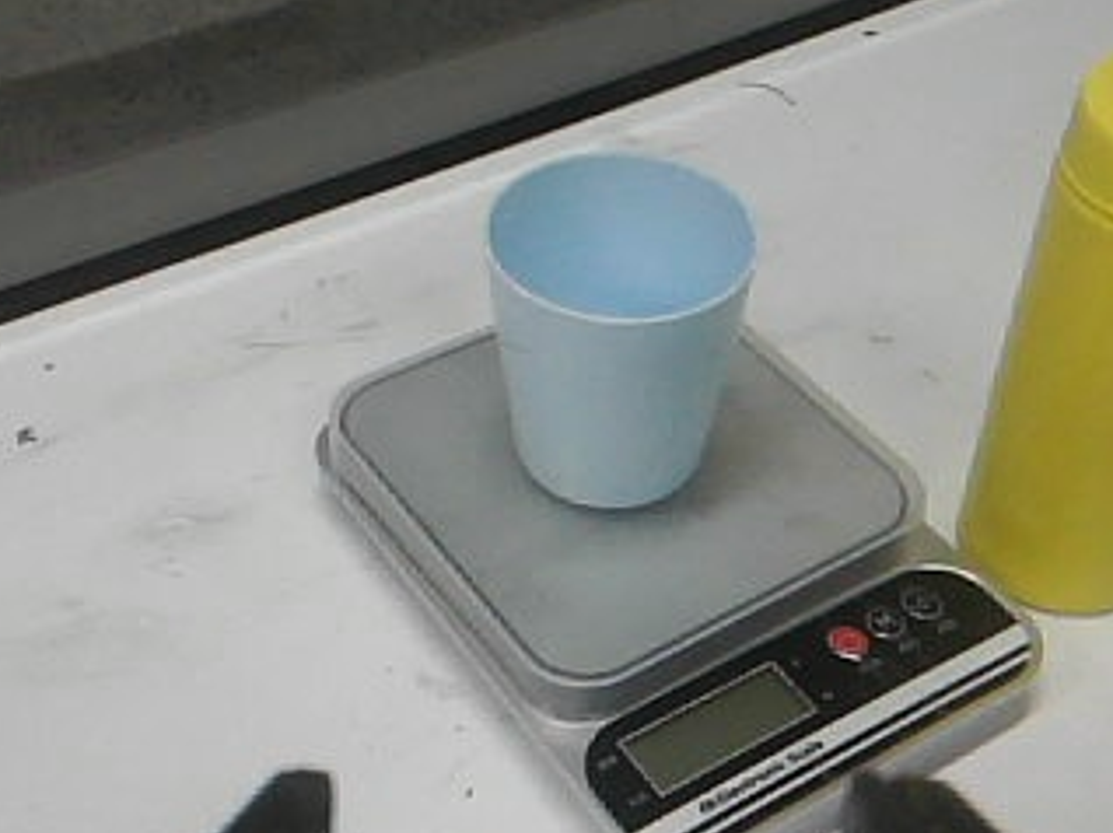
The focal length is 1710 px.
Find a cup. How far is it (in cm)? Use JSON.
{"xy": [621, 253], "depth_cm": 50.1}
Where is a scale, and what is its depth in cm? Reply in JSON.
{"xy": [750, 638], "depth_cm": 49.0}
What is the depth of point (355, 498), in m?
0.531
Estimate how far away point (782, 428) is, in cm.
53.5
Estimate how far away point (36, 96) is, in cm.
56.6
